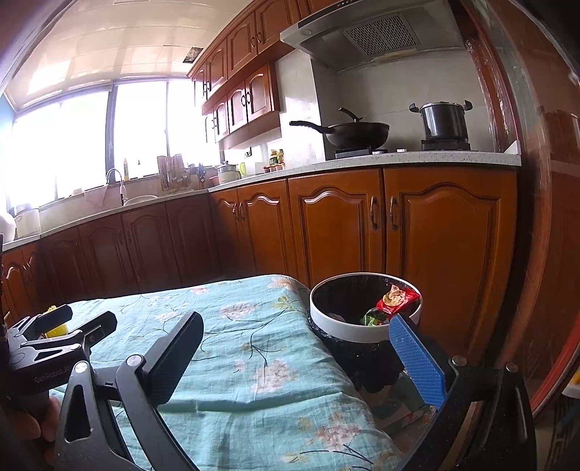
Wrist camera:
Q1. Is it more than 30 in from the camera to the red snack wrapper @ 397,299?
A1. No

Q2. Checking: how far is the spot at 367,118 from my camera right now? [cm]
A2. About 117.5 cm from the camera.

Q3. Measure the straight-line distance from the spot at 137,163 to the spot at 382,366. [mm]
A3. About 2266 mm apart.

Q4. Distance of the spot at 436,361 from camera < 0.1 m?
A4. Yes

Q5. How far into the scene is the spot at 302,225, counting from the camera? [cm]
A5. 101.7 cm, roughly.

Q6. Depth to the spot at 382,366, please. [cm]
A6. That's 29.1 cm.

